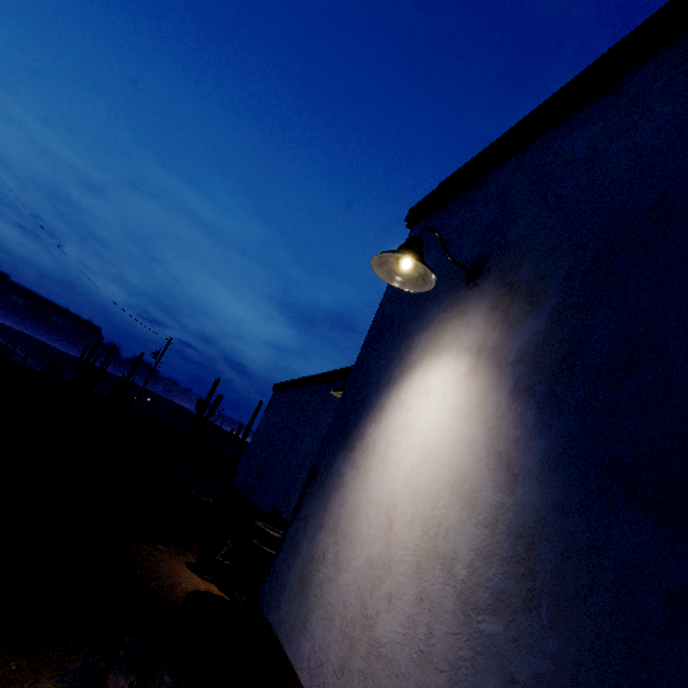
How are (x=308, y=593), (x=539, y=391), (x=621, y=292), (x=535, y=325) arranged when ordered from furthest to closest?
(x=308, y=593) > (x=535, y=325) > (x=539, y=391) > (x=621, y=292)

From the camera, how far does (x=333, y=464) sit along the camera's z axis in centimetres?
389

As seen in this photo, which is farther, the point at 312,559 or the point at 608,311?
the point at 312,559

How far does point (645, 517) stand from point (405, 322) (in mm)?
2607

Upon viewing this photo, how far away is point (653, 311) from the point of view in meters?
1.86

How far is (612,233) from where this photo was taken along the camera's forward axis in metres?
2.26

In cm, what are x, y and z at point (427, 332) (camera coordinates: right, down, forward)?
(63, -10, 352)

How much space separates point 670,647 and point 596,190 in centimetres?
212

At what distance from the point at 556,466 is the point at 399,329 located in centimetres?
224

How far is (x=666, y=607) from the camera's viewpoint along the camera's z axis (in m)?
1.38

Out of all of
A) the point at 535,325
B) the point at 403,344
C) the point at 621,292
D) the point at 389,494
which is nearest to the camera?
the point at 621,292

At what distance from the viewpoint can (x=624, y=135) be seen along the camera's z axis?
8.35 feet

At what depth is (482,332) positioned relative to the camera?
2855 millimetres

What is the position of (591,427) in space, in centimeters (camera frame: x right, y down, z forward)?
(97, 32, 186)

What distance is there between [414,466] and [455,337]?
90 cm

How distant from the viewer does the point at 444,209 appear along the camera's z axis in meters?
4.48

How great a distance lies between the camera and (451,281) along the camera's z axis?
3576mm

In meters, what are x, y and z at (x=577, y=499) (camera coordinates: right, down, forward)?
(0.86, 0.57, 1.77)

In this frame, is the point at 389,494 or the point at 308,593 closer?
the point at 389,494

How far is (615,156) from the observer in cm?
252

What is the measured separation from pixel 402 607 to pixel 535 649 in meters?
0.81

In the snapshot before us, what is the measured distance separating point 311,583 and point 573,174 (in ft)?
10.5
